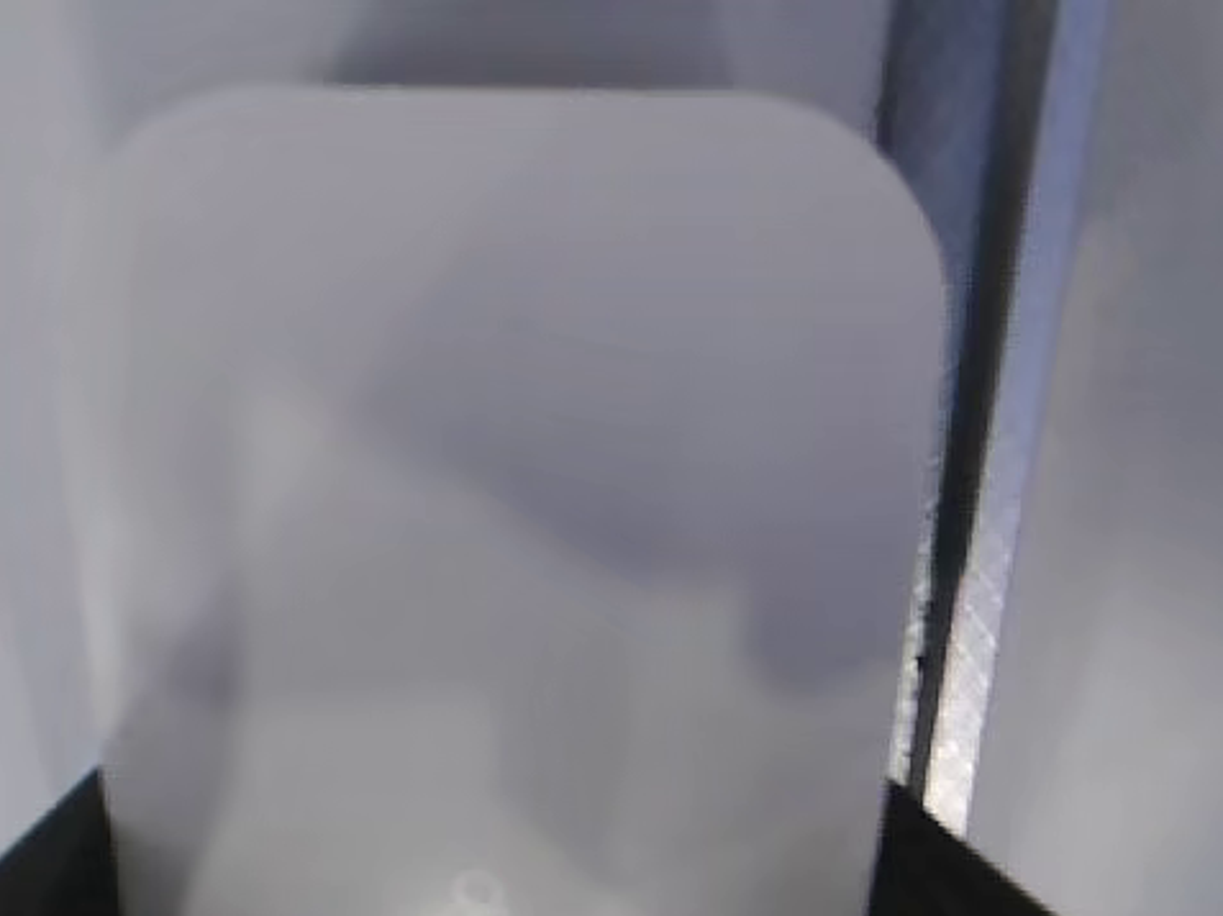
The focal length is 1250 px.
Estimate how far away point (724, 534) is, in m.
0.089
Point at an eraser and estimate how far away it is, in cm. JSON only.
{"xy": [501, 642], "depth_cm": 9.2}
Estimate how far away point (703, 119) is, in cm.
8.1
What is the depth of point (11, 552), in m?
0.142
